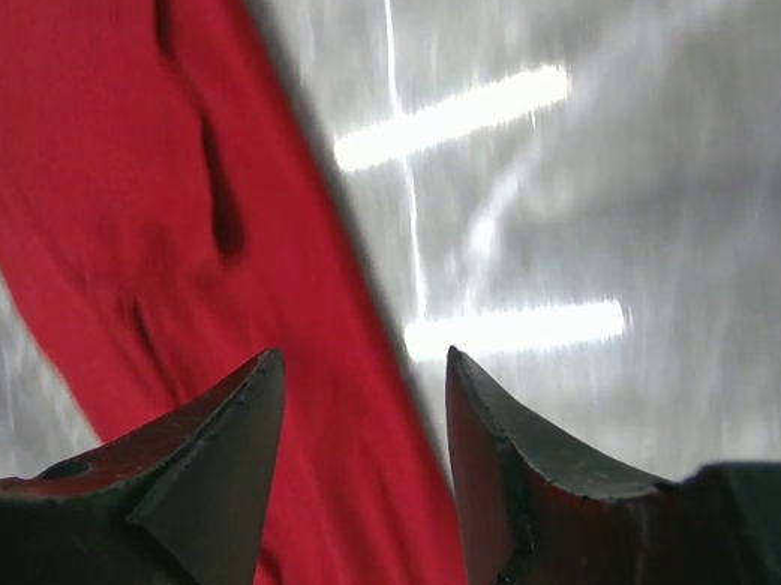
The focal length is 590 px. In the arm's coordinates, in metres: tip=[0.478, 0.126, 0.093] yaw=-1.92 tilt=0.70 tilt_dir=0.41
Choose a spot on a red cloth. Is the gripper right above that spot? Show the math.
Red cloth: at (90, 89)
Going straight down, the gripper lands at: (476, 273)
Gap right in the image: about -0.177 m
Gap up in the image: about 0.059 m
Image right, in the arm's axes = (cos(yaw), sin(yaw)) = (cos(-1.92), sin(-1.92)) = (-0.342, -0.940)
Image up, in the arm's axes = (-sin(yaw), cos(yaw)) = (0.940, -0.342)
Move = gap right * image right + gap up * image up = -0.177 * (-0.342, -0.940) + 0.059 * (0.940, -0.342) = (0.116, 0.146) m
Goal = tip + move = (0.478, 0.126) + (0.116, 0.146) = (0.594, 0.272) m
Length of the move = sqrt(0.116^2 + 0.146^2) = 0.186 m
Lined up (within 0.02 m)? 0.186 >= 0.02, so no
